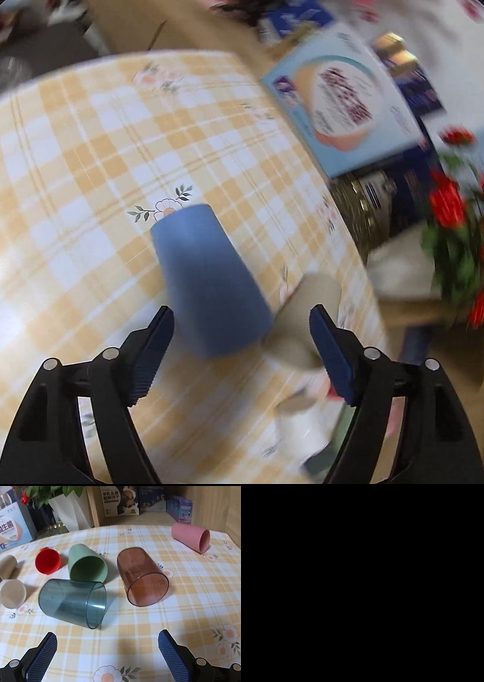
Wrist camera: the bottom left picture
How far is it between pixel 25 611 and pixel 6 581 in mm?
78

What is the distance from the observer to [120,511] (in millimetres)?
647

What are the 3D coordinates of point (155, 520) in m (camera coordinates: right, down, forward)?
(0.165, -0.291, 0.595)

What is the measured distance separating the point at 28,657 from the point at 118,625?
15.9 centimetres

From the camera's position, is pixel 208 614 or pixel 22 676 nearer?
pixel 22 676

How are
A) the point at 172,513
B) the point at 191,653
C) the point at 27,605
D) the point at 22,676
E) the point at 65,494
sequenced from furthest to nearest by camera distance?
the point at 172,513
the point at 65,494
the point at 27,605
the point at 191,653
the point at 22,676

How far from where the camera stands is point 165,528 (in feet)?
1.559

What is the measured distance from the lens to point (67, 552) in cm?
40.0

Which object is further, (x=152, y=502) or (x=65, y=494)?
(x=152, y=502)

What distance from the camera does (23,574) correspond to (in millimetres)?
346

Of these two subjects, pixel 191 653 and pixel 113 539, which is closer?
pixel 191 653

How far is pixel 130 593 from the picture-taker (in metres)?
0.212

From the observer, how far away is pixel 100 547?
1.299 feet

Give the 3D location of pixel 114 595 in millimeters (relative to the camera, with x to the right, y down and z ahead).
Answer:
(-11, 21, 260)

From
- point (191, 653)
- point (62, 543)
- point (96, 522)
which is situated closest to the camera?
point (191, 653)

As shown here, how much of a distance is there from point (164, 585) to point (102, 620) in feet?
0.370

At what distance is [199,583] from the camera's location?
270 millimetres

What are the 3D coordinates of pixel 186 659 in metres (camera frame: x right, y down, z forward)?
(0.043, 0.045, 0.072)

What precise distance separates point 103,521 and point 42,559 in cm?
37.4

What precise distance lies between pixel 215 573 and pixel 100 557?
0.887 feet

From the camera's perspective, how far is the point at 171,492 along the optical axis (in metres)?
0.629

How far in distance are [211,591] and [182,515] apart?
453 millimetres

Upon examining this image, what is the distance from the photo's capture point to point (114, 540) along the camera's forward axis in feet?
1.376
